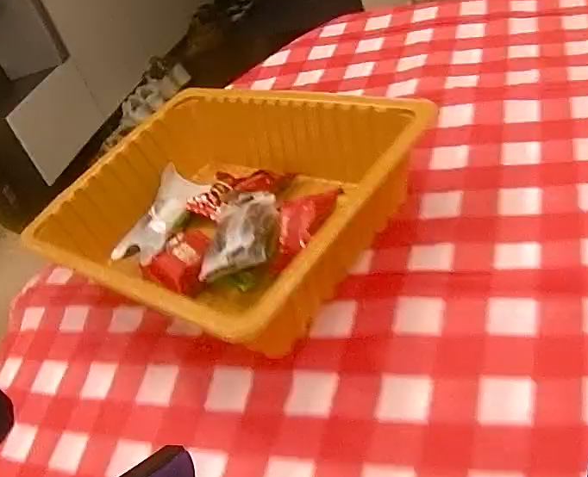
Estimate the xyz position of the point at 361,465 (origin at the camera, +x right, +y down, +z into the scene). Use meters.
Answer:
(0.033, 0.115, 0.313)

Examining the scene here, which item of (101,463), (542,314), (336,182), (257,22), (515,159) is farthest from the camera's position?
(257,22)

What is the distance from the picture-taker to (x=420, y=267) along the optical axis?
1.308 ft

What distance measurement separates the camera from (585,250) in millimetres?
362

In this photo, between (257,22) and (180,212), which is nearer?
(180,212)

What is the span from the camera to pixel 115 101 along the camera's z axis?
2.517 meters

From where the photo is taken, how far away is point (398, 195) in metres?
0.436

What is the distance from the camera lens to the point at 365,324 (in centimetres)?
37.9

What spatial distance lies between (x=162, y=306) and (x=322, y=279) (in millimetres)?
98

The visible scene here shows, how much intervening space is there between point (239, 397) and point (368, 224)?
0.136 m

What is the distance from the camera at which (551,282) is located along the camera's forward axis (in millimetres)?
352

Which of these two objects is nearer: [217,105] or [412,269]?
[412,269]

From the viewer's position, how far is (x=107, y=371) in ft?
1.423

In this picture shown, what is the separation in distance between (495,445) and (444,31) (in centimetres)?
47.3

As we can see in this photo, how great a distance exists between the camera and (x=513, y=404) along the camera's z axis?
30.6 cm

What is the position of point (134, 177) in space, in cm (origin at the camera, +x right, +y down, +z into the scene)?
(-13.8, -5.3, 54.5)

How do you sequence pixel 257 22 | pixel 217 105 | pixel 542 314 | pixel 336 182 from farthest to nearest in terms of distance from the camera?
pixel 257 22 → pixel 217 105 → pixel 336 182 → pixel 542 314

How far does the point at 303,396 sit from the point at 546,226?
0.187 metres

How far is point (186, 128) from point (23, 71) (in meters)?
2.081

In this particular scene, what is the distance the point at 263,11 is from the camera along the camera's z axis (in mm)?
3105

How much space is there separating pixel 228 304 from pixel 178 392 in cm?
7.2

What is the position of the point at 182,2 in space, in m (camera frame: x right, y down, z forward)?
(-0.554, -1.123, 2.901)

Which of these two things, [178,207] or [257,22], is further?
[257,22]
